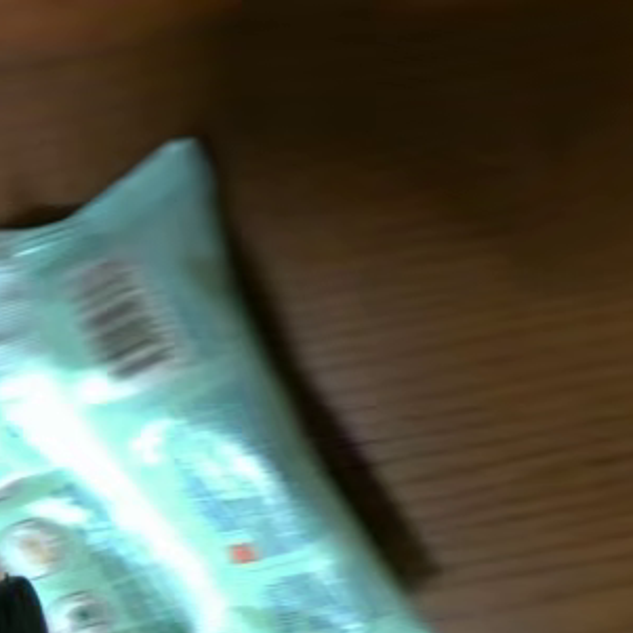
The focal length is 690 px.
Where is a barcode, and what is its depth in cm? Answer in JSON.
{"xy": [120, 324], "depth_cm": 13.4}
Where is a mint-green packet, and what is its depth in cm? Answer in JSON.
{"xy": [97, 364], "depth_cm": 13.4}
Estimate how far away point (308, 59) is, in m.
0.146
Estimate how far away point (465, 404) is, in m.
0.168
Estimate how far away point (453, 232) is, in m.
0.157
